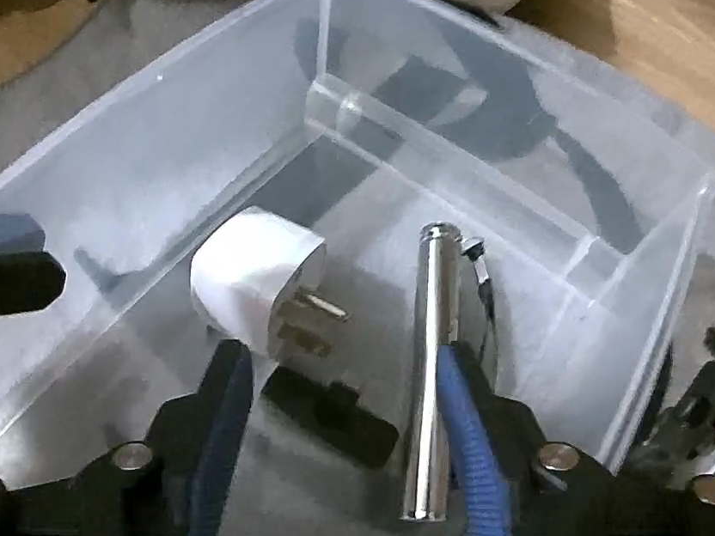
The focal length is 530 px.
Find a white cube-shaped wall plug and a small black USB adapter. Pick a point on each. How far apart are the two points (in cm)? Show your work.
White cube-shaped wall plug: at (261, 286), depth ~ 14.7 cm
Small black USB adapter: at (328, 414), depth ~ 15.7 cm
Gap across the image ~ 4.5 cm
Depth gap = 15.7 - 14.7 = 1.0 cm
Distance = sqrt(gap across the image**2 + depth gap**2) = sqrt(4.5**2 + 1.0**2) = 4.6 cm
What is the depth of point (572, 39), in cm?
33.5
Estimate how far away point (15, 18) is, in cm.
30.4
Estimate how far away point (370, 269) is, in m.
0.199
